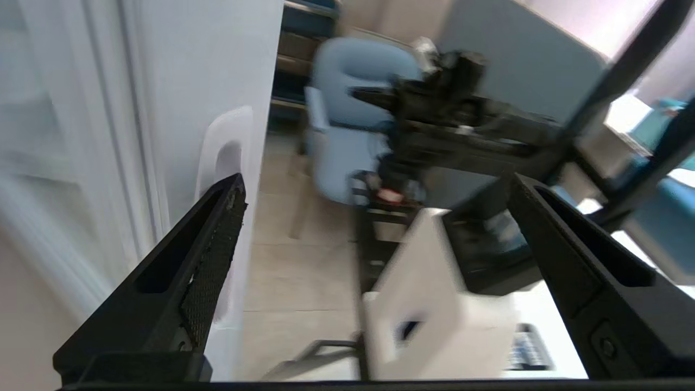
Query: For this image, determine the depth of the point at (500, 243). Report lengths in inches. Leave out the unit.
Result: 13.8
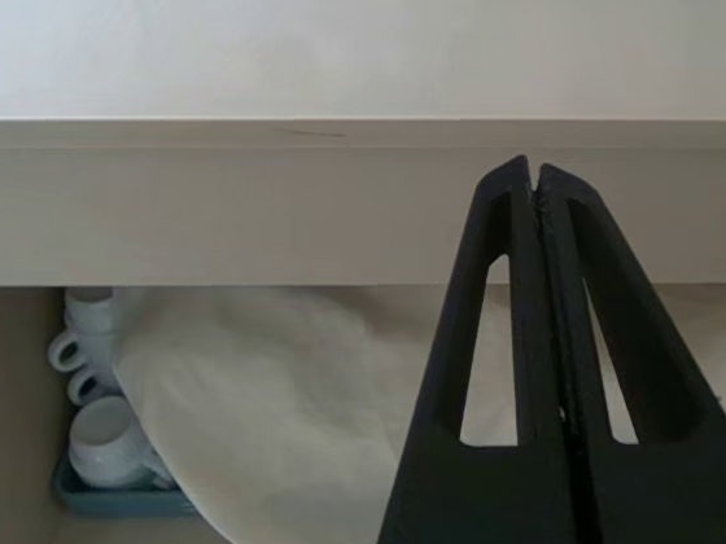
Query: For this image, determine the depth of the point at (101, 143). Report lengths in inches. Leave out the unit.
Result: 13.8
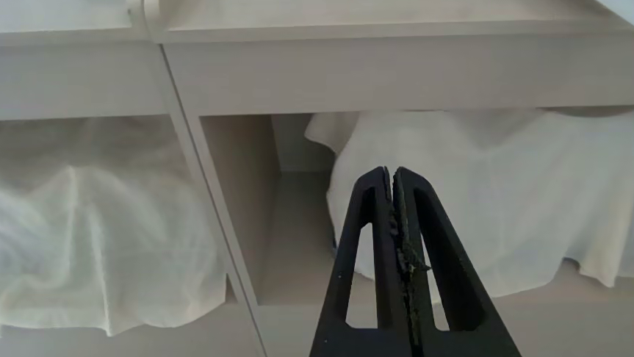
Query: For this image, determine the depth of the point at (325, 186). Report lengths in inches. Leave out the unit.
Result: 39.3
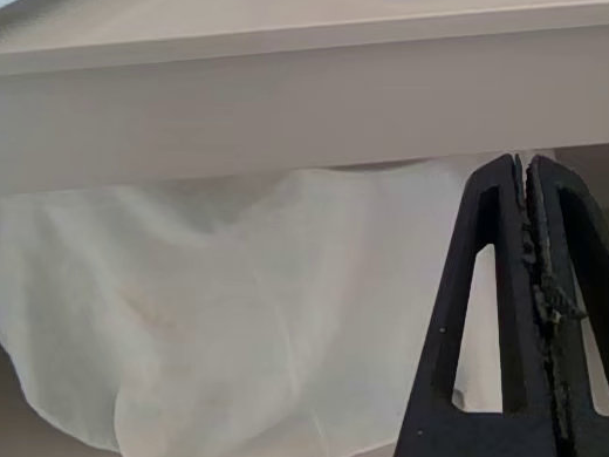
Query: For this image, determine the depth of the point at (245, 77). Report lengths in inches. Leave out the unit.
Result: 17.1
